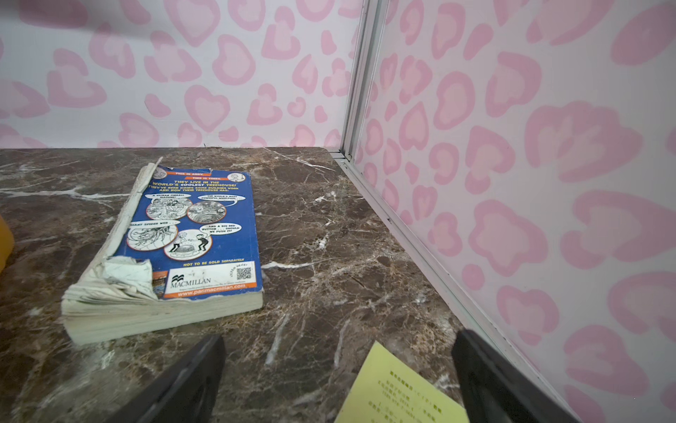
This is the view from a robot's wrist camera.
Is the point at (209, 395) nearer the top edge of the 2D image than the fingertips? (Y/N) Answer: N
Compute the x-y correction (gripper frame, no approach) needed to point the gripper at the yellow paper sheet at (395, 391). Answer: right: 4.5 centimeters, then down: 10.7 centimeters
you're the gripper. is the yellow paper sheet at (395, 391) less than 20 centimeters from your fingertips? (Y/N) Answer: Y
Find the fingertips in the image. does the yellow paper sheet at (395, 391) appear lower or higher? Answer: lower
